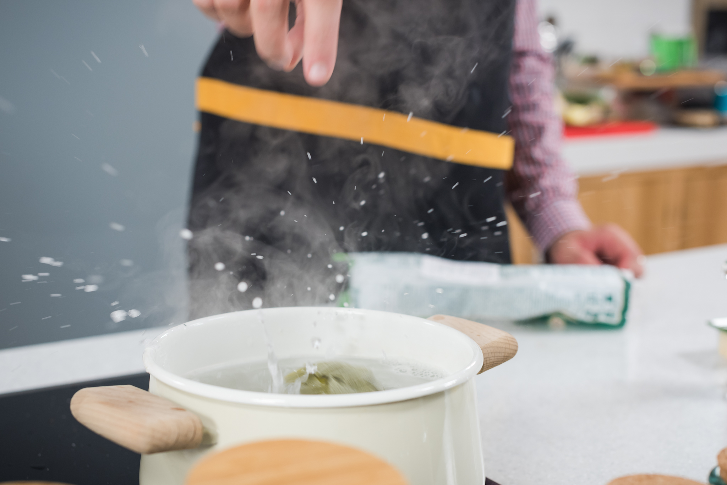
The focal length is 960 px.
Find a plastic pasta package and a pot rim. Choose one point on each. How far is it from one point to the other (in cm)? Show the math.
Plastic pasta package: pixel (488, 289), depth: about 88.4 cm
Pot rim: pixel (312, 400), depth: about 53.8 cm
Offset across the image: about 15.1 cm
Depth offset = 88.4 - 53.8 = 34.6 cm
Distance = sqrt(offset across the image^2 + depth offset^2) = sqrt(15.1^2 + 34.6^2) = 37.8 cm
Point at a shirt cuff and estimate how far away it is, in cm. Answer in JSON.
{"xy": [557, 222], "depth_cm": 124.5}
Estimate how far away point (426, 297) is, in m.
0.877
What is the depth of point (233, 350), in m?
0.629
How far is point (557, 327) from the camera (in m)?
0.914
